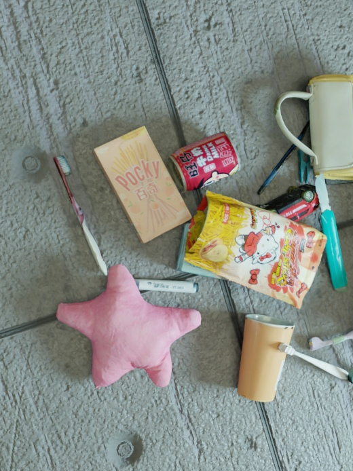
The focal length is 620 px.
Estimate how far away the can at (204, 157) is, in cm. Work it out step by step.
Opposite edges: (176, 173), (234, 148)
Real size across the line of sight ~ 9.5 cm
Size in pixels = sqrt((234 - 176)**2 + (173 - 148)**2) = 63 px
Distance from the camera = focal length * real size / size in pixels = 620 * 9.5 / 63 = 93.5 cm
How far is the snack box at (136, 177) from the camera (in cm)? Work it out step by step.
Opposite edges: (118, 137), (168, 231)
Real size across the line of sight ~ 15.9 cm
Size in pixels = sqrt((168 - 118)**2 + (231 - 137)**2) = 106 px
Distance from the camera = focal length * real size / size in pixels = 620 * 15.9 / 106 = 93.0 cm
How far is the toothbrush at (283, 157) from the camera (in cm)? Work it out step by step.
Opposite edges: (309, 123), (258, 195)
Real size across the line of sight ~ 14.2 cm
Size in pixels = sqrt((309 - 258)**2 + (195 - 123)**2) = 88 px
Distance from the camera = focal length * real size / size in pixels = 620 * 14.2 / 88 = 100.0 cm
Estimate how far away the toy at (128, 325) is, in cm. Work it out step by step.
Opposite edges: (58, 305), (171, 374)
Real size across the line of sight ~ 19.3 cm
Size in pixels = sqrt((171 - 58)**2 + (374 - 305)**2) = 132 px
Distance from the camera = focal length * real size / size in pixels = 620 * 19.3 / 132 = 90.7 cm
